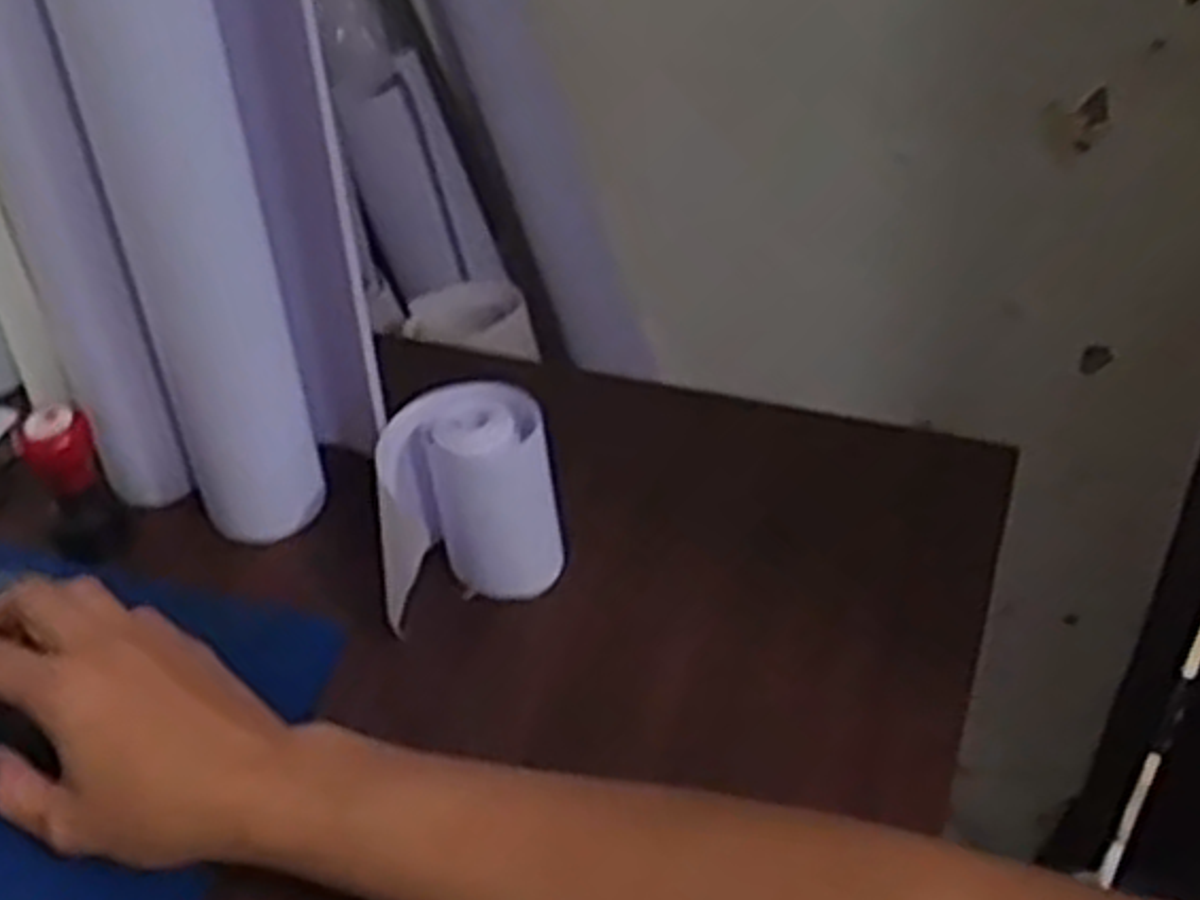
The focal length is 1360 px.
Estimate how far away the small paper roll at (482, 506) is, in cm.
59.9
